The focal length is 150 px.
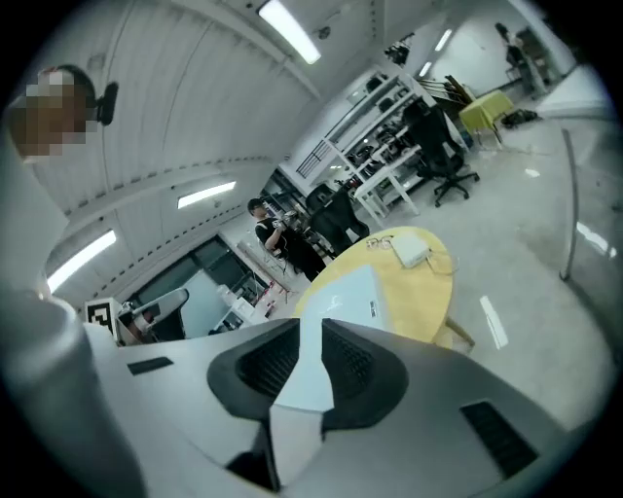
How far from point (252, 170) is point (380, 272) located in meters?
4.01

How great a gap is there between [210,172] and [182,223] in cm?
152.8

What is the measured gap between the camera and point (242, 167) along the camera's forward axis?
104.53 inches

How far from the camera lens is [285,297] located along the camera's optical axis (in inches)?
135.76

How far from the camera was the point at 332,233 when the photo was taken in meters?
1.52

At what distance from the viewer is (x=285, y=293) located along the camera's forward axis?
11.468ft

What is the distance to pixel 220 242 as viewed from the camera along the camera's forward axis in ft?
12.96

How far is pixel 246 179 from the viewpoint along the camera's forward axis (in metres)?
3.53

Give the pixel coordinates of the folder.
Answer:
(346, 297)

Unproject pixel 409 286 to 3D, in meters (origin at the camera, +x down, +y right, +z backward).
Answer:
(0.090, 0.220, -0.288)

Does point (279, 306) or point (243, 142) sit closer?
point (243, 142)

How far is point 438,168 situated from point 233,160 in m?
3.36

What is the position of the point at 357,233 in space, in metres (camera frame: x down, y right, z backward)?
(-0.134, 0.500, -1.529)

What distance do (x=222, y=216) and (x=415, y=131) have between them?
467.1 cm

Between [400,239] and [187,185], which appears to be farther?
[187,185]

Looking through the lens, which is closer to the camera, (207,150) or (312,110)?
(207,150)

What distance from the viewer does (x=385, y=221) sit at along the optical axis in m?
2.46

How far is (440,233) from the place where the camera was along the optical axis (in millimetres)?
1207
